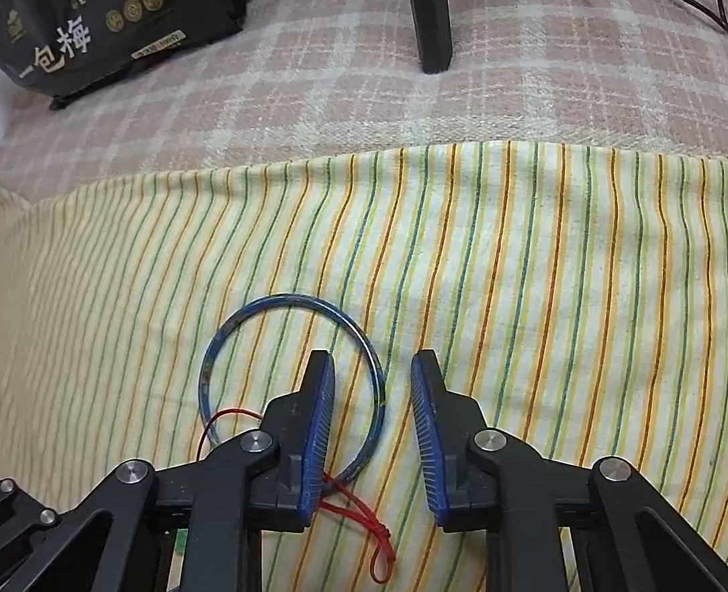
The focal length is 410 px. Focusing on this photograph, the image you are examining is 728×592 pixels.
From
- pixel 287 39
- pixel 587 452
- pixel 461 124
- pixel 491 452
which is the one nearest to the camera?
pixel 491 452

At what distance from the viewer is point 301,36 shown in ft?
0.616

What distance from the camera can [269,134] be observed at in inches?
6.68

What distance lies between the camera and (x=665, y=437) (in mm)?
92

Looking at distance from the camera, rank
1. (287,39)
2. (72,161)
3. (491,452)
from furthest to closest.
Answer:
1. (72,161)
2. (287,39)
3. (491,452)

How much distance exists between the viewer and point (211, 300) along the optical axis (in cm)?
15.3

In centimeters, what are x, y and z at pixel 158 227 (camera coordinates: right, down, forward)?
(-9.6, -3.0, 17.4)

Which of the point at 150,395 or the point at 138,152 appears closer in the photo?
the point at 150,395

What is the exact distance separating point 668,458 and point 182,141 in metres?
0.243

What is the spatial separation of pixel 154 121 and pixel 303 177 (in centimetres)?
12.4

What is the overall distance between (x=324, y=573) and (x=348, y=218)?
0.122 m

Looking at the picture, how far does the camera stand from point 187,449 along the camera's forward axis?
14.0 cm

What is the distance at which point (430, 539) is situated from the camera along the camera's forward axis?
10.7 cm

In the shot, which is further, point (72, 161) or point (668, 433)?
point (72, 161)

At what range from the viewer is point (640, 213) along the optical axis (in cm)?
10.9

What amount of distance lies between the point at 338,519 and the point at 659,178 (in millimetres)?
152

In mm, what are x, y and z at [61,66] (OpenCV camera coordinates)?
(-240, -171, 221)

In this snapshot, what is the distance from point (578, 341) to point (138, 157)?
227 mm

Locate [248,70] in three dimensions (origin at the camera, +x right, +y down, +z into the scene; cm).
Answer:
(-6.2, -11.8, 19.0)

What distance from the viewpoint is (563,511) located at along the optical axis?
0.066 metres

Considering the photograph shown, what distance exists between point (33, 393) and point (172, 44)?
0.233 m

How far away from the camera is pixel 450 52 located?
156 millimetres

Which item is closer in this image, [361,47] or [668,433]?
[668,433]
